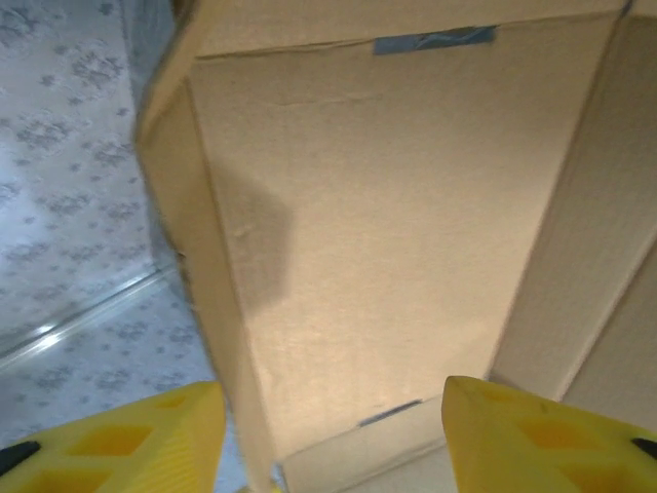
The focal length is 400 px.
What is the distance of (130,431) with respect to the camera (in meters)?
0.073

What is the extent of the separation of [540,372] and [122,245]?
2.026 ft

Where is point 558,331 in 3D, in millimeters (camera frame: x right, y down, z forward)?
(121, 44, 209)

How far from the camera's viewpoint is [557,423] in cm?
7.1

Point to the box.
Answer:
[390,205]

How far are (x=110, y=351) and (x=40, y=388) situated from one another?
0.105m

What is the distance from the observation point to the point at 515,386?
0.823 feet

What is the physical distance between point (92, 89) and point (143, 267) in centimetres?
38.8

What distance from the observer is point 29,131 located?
1.305 feet

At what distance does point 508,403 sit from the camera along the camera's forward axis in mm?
76

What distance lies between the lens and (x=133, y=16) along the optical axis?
0.364m

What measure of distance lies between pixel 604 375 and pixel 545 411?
0.554 feet

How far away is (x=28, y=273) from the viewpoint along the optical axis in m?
0.538

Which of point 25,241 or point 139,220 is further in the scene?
point 139,220

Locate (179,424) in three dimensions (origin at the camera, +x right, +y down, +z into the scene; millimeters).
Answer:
(-27, 32, 71)

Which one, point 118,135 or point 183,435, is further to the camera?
point 118,135

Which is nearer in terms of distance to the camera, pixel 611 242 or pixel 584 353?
pixel 611 242

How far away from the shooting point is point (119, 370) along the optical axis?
66.1cm
